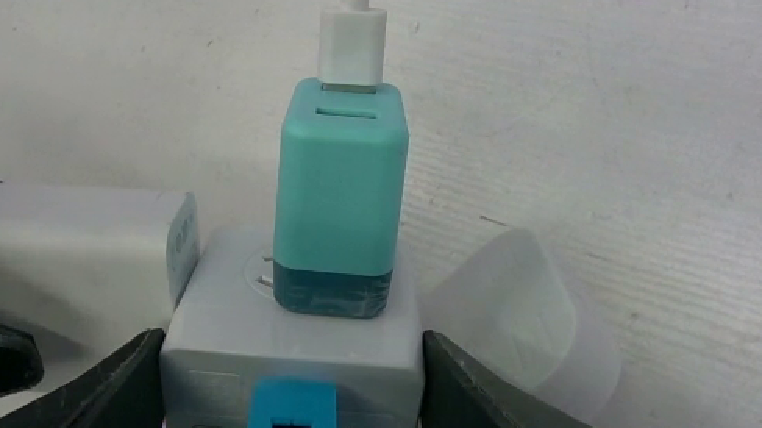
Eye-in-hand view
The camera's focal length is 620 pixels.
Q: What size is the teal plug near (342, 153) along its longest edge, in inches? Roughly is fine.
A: 2 in.
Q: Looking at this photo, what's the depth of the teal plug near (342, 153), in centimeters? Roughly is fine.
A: 12 cm.
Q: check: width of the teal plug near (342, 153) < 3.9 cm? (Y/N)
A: Y.
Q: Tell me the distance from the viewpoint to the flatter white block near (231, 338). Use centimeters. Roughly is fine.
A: 13 cm.
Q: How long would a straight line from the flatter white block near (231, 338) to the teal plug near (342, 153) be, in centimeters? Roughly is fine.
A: 5 cm.
